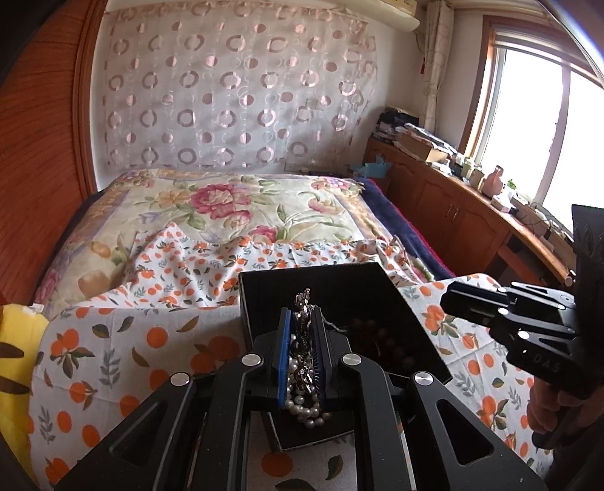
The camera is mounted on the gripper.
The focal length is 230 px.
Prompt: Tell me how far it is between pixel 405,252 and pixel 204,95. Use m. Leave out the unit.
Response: 1.71

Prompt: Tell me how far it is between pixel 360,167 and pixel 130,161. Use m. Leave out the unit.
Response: 1.92

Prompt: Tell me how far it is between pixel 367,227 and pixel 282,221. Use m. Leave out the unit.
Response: 0.36

